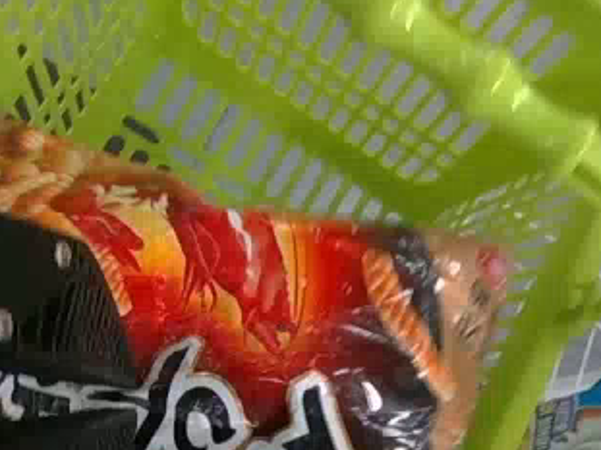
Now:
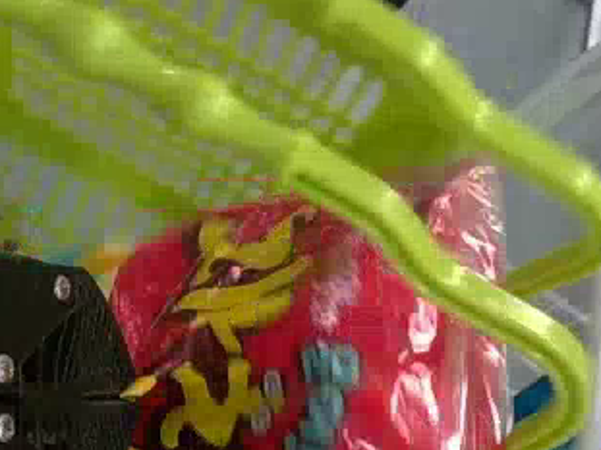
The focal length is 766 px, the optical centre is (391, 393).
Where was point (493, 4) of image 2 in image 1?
out of view
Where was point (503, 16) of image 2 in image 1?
out of view
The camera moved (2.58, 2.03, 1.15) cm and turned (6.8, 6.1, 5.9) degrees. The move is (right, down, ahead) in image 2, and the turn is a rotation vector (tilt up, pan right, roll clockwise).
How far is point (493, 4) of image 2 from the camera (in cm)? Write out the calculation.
Same point in image 1: out of view, so can't triangulate
Depth ≈ 197.6 cm
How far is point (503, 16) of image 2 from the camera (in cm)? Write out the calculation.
Same point in image 1: out of view, so can't triangulate
Depth ≈ 198.7 cm
